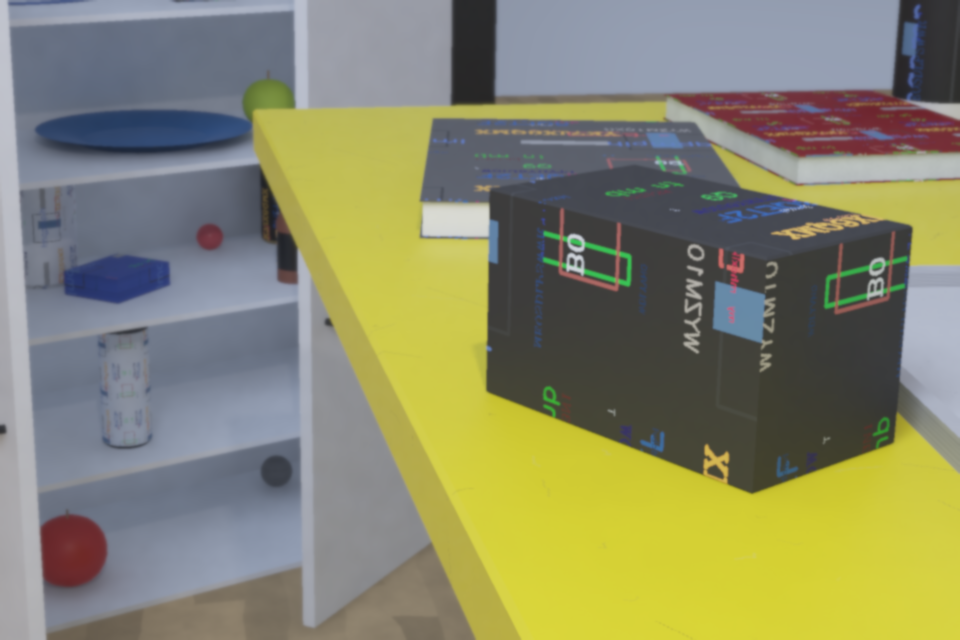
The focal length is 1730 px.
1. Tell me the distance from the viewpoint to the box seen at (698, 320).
51.5 centimeters.
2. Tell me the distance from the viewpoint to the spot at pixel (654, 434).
53.8 centimeters.
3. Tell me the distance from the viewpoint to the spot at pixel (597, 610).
43.5 centimeters.
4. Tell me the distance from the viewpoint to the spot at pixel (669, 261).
52.0 centimeters.
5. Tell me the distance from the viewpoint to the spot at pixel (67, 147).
183.7 centimeters.
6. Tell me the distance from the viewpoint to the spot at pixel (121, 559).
195.2 centimeters.
